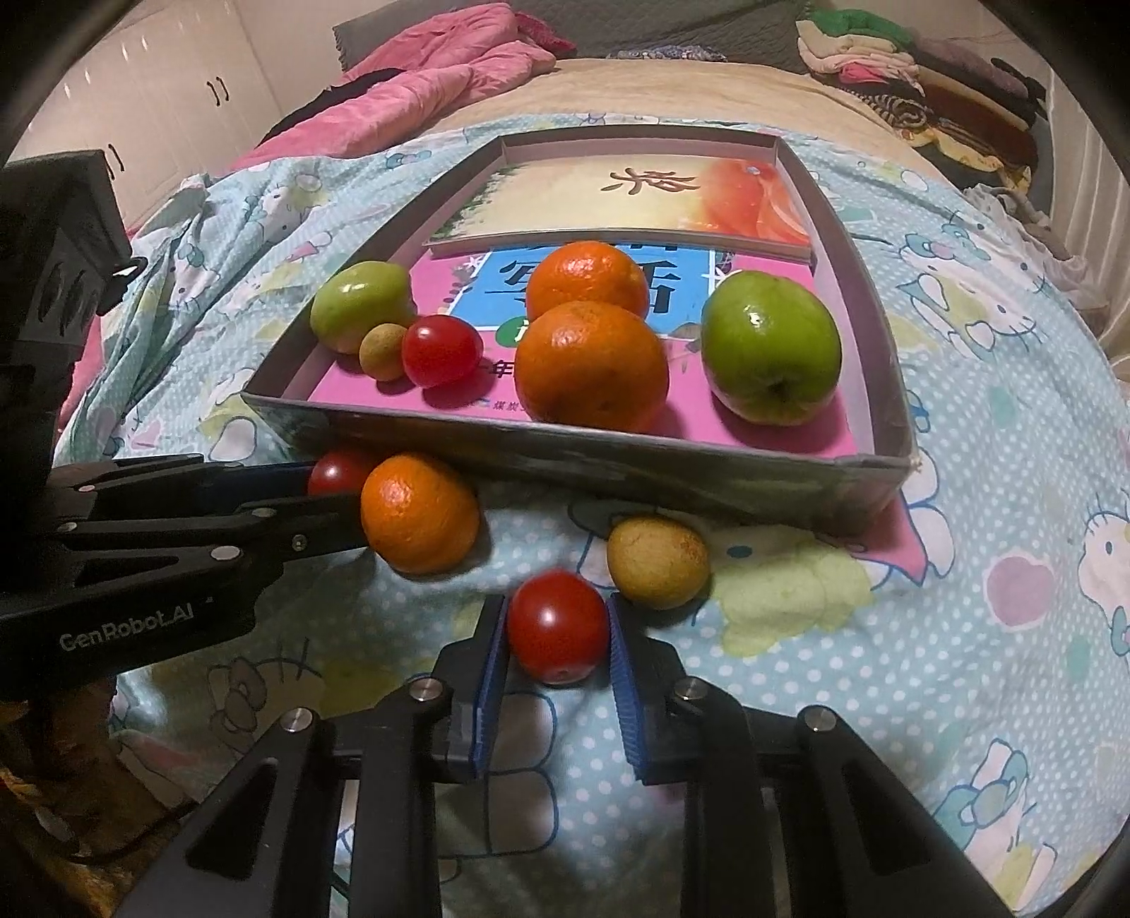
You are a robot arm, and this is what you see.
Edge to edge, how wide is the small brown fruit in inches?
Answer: 1.1 inches.
